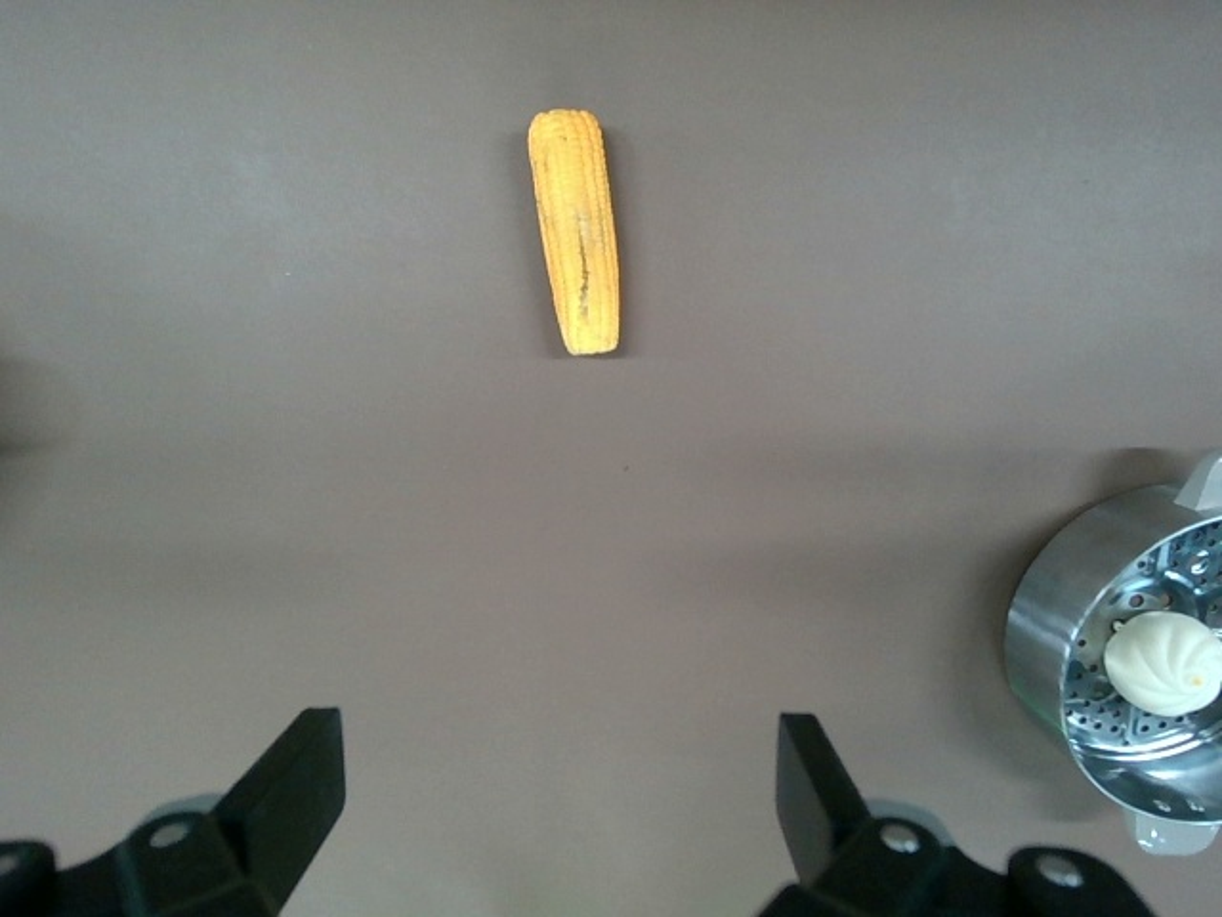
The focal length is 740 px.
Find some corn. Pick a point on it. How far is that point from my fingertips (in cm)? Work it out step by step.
Where the fingertips would meet: pixel (567, 730), depth ≈ 16.4 cm
Corn: pixel (566, 138), depth ≈ 45.1 cm
Ahead = object depth - fingertip depth = 45.1 - 16.4 = 28.7 cm
Right of the fingertips ≈ -2.0 cm
Down from the fingertips ≈ -25.7 cm
Straight-line distance = sqrt(ahead^2 + right^2 + down^2) = sqrt(28.7^2 + (-2.0)^2 + (-25.7)^2) = 38.6 cm
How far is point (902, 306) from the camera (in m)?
0.528
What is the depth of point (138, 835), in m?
0.105
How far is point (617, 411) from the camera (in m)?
0.541
